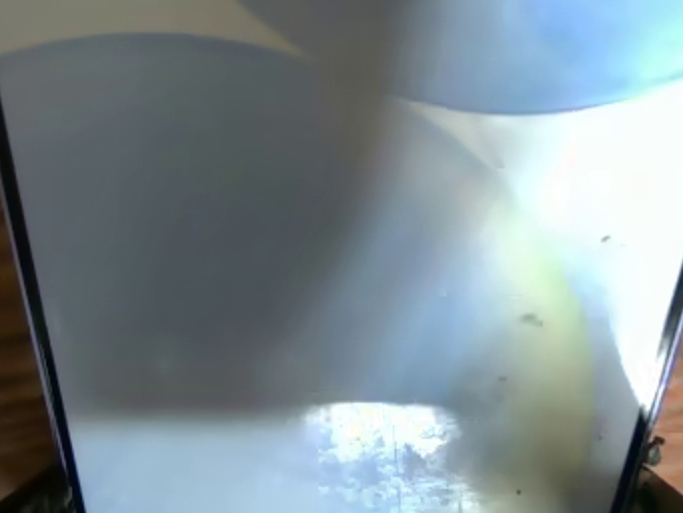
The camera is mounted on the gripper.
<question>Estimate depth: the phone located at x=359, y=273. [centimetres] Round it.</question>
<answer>7 cm</answer>
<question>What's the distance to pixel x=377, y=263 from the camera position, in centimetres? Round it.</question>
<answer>7 cm</answer>
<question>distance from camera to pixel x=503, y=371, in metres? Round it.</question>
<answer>0.08 m</answer>
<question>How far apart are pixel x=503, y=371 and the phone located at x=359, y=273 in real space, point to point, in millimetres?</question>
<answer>21 mm</answer>
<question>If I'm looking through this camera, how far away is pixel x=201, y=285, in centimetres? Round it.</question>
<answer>7 cm</answer>
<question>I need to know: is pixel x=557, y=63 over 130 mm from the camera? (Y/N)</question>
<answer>N</answer>
